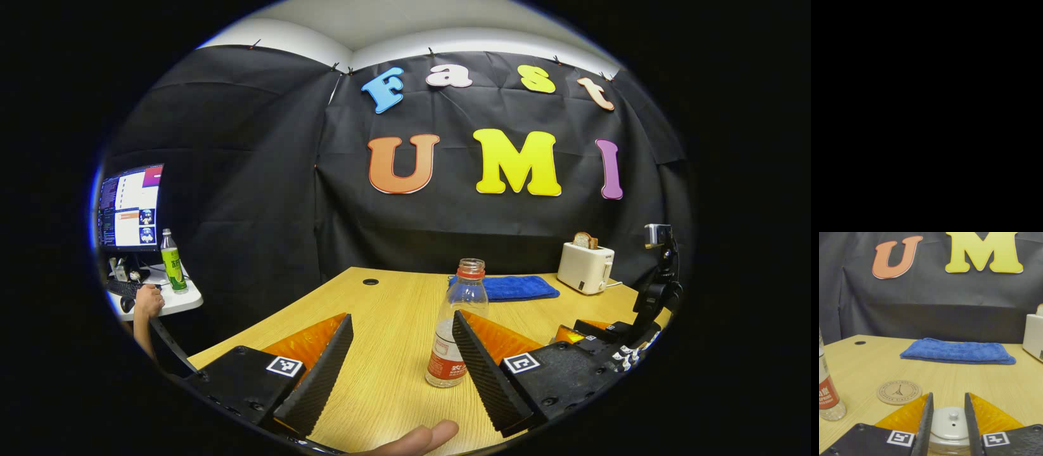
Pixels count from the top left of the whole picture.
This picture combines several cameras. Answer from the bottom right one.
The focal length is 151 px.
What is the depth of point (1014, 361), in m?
0.438
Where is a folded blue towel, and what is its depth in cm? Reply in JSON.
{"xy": [957, 351], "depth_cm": 50.4}
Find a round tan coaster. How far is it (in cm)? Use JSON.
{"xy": [898, 392], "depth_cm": 27.2}
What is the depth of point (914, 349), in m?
0.504
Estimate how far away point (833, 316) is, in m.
0.860
